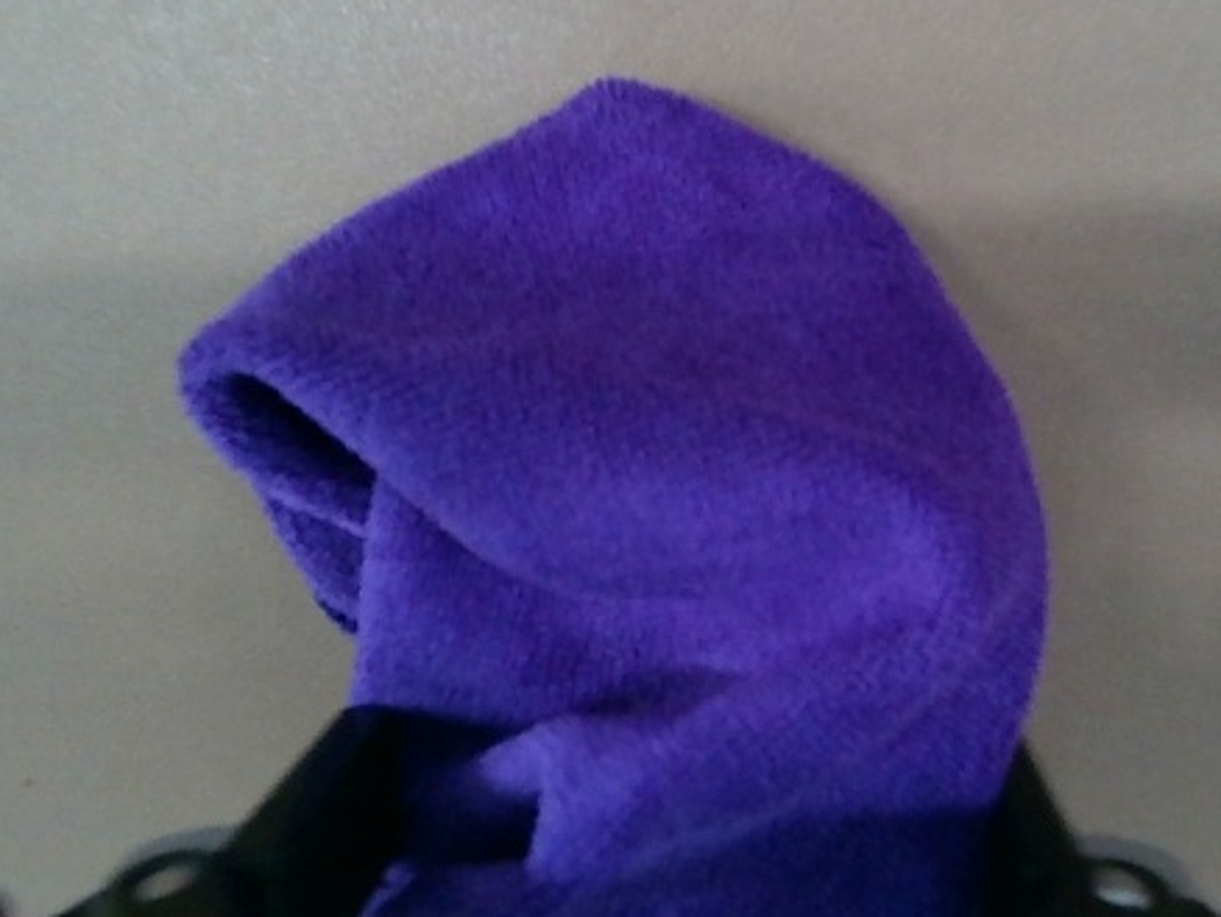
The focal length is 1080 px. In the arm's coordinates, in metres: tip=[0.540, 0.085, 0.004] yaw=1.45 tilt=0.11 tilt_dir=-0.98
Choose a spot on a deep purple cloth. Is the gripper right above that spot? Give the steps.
Deep purple cloth: pixel (620, 425)
Where the gripper would land: (688, 745)
Offset right in the picture ≈ 0.000 m
Offset up in the picture ≈ 0.060 m
Picture right, in the arm's axes = (cos(yaw), sin(yaw)) = (cos(1.45), sin(1.45)) = (0.121, 0.993)
Picture up, in the arm's axes = (-sin(yaw), cos(yaw)) = (-0.993, 0.121)
Move = offset right × picture right + offset up × picture up = 0.000 × (0.121, 0.993) + 0.060 × (-0.993, 0.121) = (-0.060, 0.007) m
Goal = tip + move = (0.540, 0.085) + (-0.060, 0.007) = (0.480, 0.092) m
Distance to move = √((-0.060)² + 0.007²) = 0.060 m
Lined up (within 0.02 m)? 0.060 ≥ 0.02, so no
